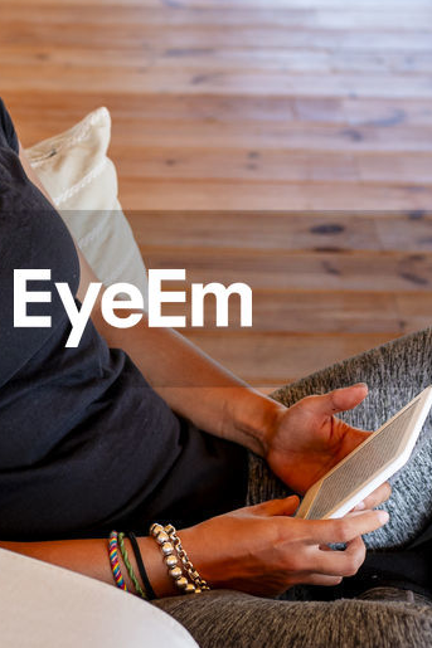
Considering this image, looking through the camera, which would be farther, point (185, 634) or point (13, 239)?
point (13, 239)

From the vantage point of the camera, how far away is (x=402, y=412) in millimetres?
1223

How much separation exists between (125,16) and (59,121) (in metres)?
0.63

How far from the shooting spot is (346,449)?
1414 mm

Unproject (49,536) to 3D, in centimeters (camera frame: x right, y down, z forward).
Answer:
(-15, 20, 132)

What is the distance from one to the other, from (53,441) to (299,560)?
0.25 m

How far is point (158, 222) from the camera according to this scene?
262 cm

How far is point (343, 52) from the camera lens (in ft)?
11.0

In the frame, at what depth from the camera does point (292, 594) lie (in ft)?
4.44

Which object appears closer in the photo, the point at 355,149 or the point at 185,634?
the point at 185,634

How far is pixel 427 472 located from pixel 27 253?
17.9 inches

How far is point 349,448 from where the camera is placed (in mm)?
1410

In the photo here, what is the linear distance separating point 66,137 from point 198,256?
711 mm

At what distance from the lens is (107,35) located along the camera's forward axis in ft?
11.1

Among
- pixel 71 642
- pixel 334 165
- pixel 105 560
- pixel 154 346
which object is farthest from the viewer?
pixel 334 165

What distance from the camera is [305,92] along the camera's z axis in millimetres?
3162

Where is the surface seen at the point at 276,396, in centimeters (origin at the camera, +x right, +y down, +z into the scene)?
(7, 8, 159)

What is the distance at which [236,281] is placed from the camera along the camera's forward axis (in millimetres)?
2467

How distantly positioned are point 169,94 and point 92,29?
41cm

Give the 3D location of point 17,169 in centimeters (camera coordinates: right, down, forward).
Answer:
(-20, -15, 141)

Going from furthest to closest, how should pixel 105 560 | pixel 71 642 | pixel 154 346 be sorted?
pixel 154 346 > pixel 105 560 > pixel 71 642

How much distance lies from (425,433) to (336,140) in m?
1.62
